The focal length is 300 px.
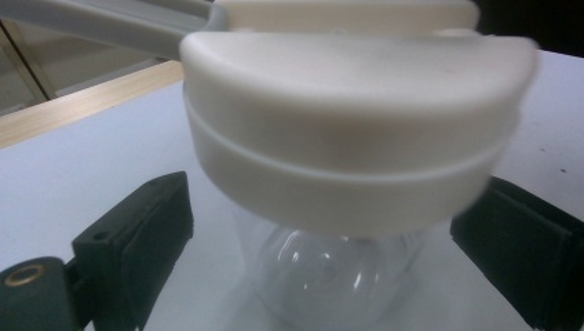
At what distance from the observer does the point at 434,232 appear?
0.17 m

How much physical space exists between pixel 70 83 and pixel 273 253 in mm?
1417

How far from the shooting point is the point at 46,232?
0.17 m

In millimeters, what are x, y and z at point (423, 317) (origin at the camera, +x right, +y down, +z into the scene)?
(59, 68, 133)

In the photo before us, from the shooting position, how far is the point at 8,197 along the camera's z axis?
18.4cm

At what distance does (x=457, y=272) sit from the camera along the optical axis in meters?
0.15

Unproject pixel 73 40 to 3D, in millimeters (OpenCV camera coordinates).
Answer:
(-839, -481, 1139)

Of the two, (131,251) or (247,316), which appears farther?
(247,316)

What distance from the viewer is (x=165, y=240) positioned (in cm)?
7.7

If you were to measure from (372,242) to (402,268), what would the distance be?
0.78 inches

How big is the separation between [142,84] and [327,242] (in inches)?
11.48

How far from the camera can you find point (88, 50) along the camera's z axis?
1192 millimetres

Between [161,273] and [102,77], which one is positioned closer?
[161,273]

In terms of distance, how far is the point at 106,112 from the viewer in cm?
25.5

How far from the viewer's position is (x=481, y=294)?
0.462ft

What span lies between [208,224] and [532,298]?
0.14 meters

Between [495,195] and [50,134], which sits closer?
[495,195]
